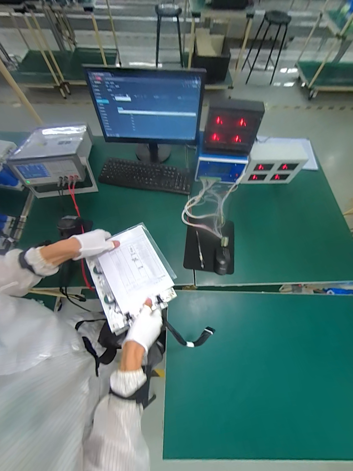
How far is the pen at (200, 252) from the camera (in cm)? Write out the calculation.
Opposite edges: (196, 230), (203, 269)
Actual size parallel to the image plane ≈ 15.9 cm
Size in pixels = √((203 − 196)² + (269 − 230)²) = 40 px
Focal length ≈ 180 px
Depth = focal length × actual size ÷ size in pixels = 180 × 15.9 ÷ 40 = 71.5 cm
